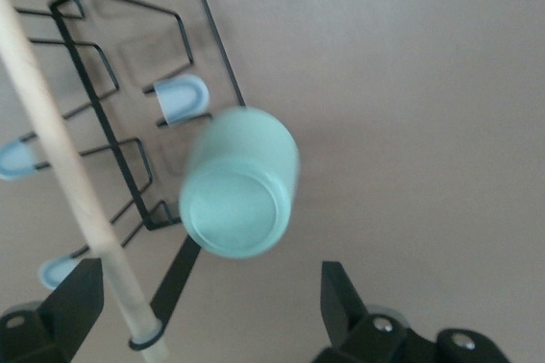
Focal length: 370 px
- Please check if the light blue cup at pixel [238, 187]'s width goes beyond 4 in. Reply YES or NO.
- NO
- Distance of the light blue cup at pixel [238, 187] from the lens in inches?
- 6.9 in
